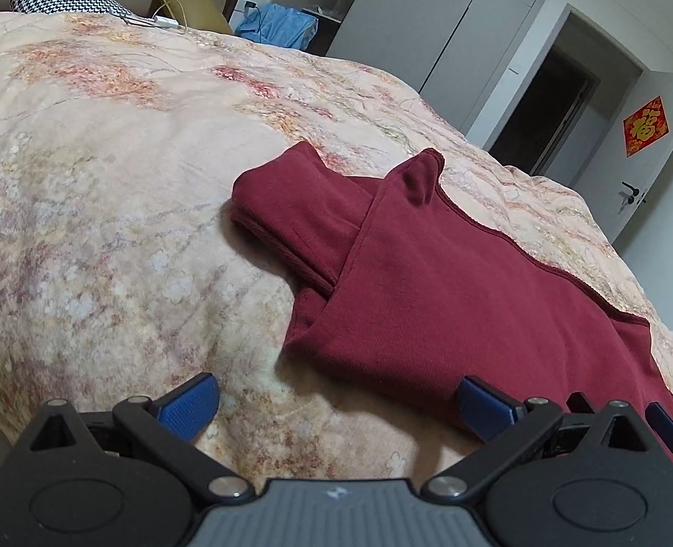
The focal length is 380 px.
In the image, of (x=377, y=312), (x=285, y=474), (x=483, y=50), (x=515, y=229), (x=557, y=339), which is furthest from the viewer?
(x=483, y=50)

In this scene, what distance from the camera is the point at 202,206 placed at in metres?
0.199

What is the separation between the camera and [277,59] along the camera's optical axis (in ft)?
3.067

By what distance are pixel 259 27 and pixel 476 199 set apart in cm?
251.7

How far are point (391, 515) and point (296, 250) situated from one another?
148mm

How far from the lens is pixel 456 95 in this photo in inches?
103.90

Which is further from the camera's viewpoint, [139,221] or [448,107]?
[448,107]

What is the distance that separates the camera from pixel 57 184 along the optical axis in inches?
6.75

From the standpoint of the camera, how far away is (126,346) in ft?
0.466

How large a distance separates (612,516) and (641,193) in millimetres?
2641

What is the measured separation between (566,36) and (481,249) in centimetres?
382.6

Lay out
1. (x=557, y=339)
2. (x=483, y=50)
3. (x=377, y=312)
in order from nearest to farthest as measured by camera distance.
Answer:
(x=377, y=312) < (x=557, y=339) < (x=483, y=50)

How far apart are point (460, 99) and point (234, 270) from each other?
3015 mm

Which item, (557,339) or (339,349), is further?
(557,339)

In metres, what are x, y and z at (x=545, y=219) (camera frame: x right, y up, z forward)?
(0.479, 0.127, 0.757)

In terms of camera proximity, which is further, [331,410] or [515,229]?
[515,229]

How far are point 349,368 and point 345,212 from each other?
11.3cm

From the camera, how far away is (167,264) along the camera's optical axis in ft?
0.550

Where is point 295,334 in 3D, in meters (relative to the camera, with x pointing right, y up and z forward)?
(-0.018, -0.027, 0.165)

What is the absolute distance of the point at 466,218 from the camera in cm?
36.6

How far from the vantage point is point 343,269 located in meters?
0.193

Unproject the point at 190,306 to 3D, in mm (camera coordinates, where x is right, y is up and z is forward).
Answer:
(-66, -15, 159)

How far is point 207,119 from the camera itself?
286 mm
